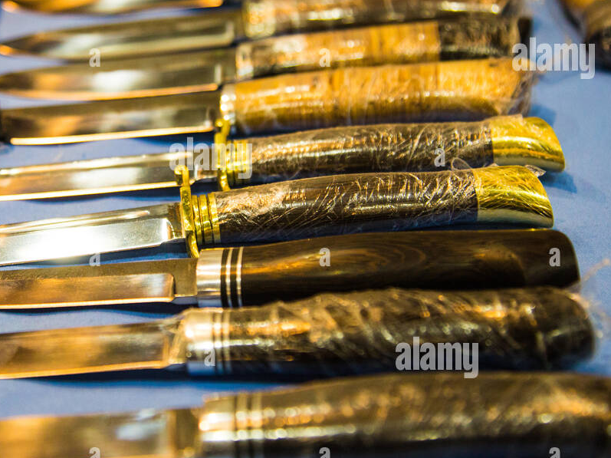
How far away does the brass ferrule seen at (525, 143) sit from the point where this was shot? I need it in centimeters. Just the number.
38.5
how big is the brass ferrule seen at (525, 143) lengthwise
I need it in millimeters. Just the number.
31
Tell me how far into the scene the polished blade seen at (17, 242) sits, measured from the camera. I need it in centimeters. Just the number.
37.7
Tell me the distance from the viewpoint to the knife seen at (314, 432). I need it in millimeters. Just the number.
301
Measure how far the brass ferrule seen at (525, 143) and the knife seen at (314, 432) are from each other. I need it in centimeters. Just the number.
15.4
